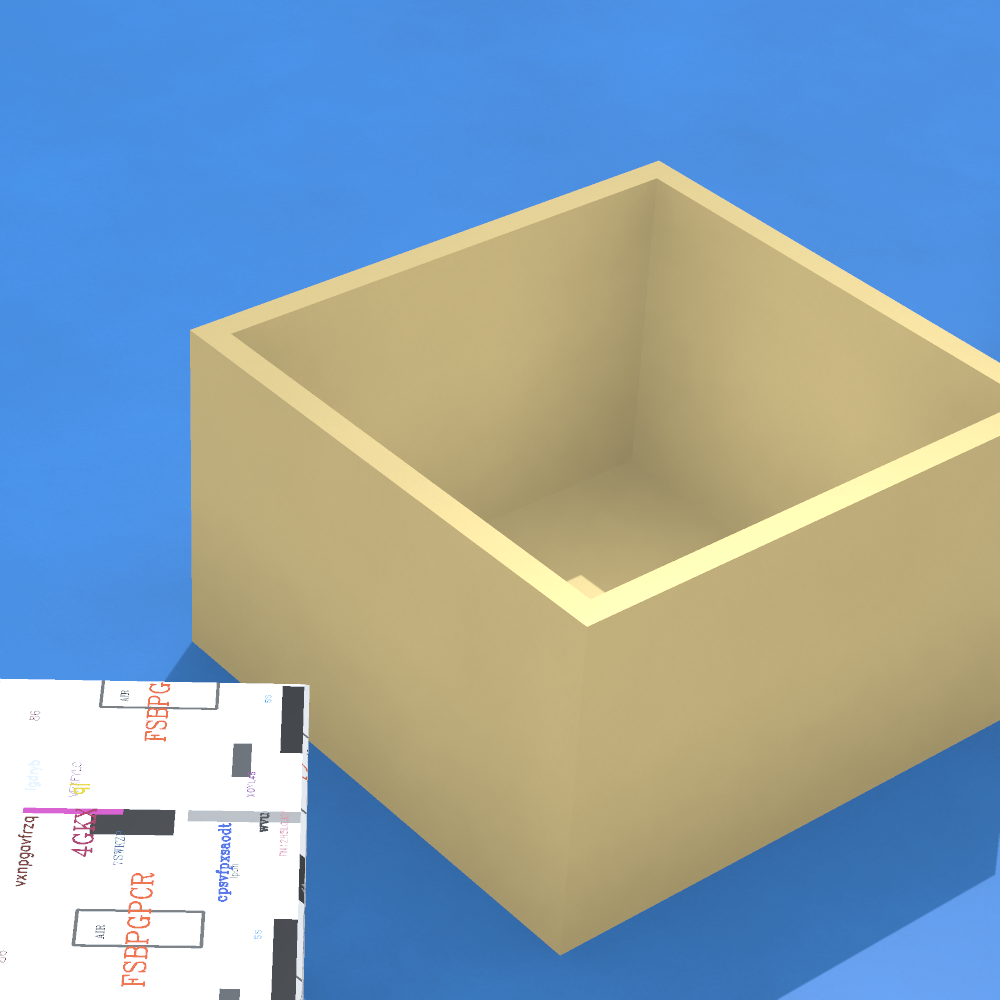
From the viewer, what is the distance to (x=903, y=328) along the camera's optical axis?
1.855ft

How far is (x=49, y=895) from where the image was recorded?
44.1cm

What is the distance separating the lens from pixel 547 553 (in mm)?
615

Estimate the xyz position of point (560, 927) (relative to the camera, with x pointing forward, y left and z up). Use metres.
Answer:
(0.521, -0.010, -0.071)

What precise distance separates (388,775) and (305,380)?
75mm

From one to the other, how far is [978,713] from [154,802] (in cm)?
18.2

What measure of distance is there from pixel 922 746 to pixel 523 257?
0.118 m

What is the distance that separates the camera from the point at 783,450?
60.4 centimetres

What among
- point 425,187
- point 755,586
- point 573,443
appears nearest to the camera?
point 755,586

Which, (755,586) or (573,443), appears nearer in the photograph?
(755,586)

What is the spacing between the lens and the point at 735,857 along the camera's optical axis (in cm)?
54.5

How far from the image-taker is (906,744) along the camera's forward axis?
56.5cm

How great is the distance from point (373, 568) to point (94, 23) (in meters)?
0.316

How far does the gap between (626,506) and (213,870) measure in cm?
20.1

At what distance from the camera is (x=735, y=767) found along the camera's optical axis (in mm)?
532

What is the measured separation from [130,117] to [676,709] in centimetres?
30.5

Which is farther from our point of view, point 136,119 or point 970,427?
point 136,119

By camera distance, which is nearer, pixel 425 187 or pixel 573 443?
pixel 573 443

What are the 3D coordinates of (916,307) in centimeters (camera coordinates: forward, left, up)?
(70.6, -9.4, 4.3)

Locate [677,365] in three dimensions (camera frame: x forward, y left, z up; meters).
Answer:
(0.621, -0.035, 0.027)

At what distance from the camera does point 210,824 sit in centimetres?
45.6

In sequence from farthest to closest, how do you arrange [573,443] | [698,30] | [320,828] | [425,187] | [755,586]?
[698,30]
[425,187]
[573,443]
[320,828]
[755,586]

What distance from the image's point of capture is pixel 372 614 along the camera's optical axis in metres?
0.535
